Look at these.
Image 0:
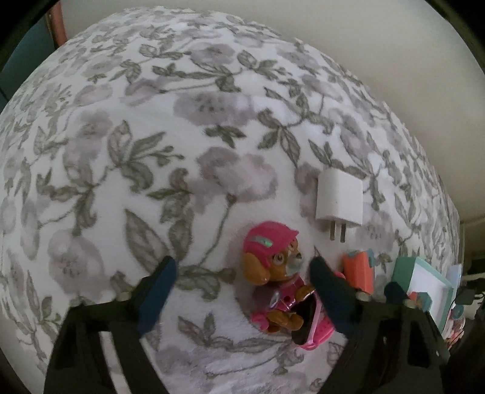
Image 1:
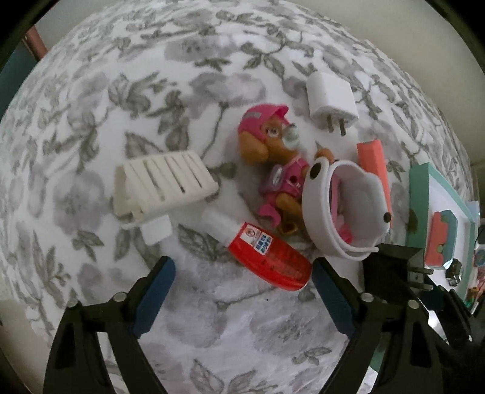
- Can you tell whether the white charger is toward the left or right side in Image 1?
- right
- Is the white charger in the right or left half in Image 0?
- right
